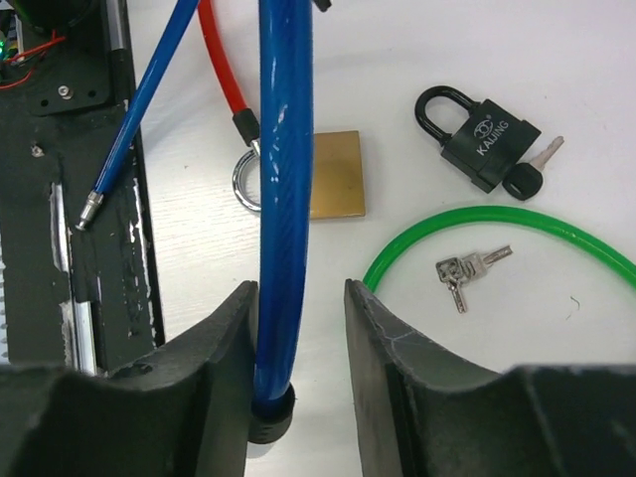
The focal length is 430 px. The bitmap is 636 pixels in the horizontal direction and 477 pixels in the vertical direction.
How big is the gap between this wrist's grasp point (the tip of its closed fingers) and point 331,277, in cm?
17.7

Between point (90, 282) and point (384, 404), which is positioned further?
point (90, 282)

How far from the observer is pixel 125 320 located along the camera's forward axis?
0.323 m

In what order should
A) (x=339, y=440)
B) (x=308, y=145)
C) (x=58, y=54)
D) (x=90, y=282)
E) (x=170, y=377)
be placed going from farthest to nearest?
(x=58, y=54) > (x=90, y=282) > (x=339, y=440) > (x=308, y=145) > (x=170, y=377)

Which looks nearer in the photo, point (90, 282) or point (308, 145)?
point (308, 145)

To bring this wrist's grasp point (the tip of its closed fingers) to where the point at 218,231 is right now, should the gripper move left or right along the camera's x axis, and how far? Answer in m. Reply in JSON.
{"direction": "left", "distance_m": 0.072}

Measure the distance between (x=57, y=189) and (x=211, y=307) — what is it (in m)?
0.158

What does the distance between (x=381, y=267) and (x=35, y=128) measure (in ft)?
0.988

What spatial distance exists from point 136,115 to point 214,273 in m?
0.133

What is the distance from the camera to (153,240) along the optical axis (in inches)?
13.12

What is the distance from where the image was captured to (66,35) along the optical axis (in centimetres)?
34.9

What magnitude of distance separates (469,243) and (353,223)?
0.089 metres

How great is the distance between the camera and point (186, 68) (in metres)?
0.356

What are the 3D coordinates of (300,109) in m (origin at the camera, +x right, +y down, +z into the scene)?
(-0.004, -0.029, 0.098)

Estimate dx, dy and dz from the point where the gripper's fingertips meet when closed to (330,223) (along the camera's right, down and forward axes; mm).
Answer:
(15, -29, 183)

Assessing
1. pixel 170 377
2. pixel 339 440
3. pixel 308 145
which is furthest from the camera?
pixel 339 440

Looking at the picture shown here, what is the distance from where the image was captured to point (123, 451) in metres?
0.048

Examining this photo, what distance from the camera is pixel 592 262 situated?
323 mm

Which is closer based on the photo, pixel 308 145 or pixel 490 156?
pixel 308 145

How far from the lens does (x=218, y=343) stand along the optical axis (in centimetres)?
9.0

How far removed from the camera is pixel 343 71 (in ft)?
1.154

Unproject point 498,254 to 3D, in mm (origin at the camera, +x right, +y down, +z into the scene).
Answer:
(135, 12, 323)

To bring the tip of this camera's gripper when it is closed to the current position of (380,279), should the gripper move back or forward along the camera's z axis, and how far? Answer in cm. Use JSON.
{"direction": "forward", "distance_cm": 17.0}

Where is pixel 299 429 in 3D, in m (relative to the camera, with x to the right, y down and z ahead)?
(-0.013, 0.138, 0.309)

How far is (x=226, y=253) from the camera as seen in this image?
1.084 ft

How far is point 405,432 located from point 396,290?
0.265m

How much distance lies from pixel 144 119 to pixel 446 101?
245 millimetres
